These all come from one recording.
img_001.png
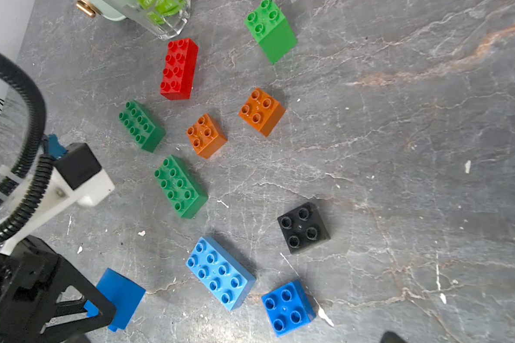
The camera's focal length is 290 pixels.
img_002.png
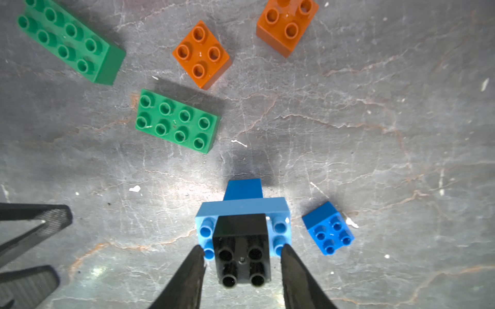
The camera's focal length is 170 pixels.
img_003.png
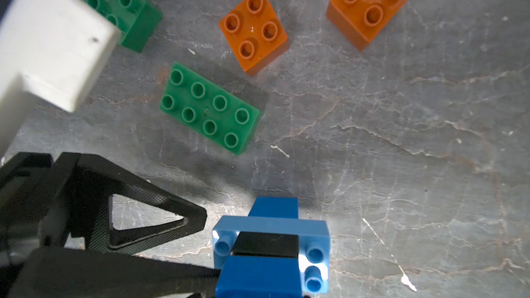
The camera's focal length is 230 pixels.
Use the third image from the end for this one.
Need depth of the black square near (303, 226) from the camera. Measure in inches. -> 9.5 inches
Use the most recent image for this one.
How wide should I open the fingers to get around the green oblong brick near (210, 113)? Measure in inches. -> 1.2 inches
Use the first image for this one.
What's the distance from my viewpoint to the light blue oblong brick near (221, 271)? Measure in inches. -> 10.6 inches
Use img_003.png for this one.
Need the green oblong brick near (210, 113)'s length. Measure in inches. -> 2.5 inches
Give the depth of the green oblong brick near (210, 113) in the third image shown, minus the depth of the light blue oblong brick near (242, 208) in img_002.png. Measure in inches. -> 1.2 inches
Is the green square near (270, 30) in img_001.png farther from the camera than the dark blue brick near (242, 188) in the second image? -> Yep
